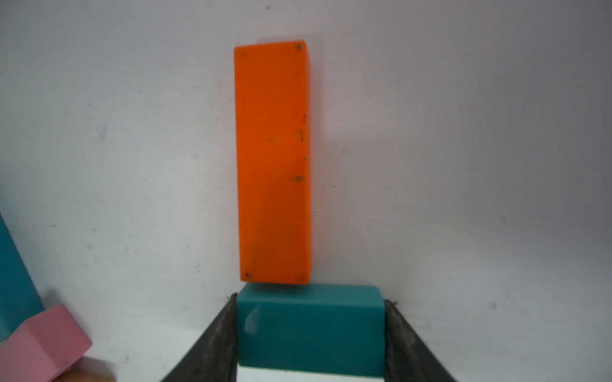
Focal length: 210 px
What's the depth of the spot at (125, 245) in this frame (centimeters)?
10 cm

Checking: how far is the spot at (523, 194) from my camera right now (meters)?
0.08 m

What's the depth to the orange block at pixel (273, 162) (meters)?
0.08 m

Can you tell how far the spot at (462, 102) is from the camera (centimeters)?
8 cm

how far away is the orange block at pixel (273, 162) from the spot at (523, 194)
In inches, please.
4 in

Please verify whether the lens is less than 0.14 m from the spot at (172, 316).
Yes

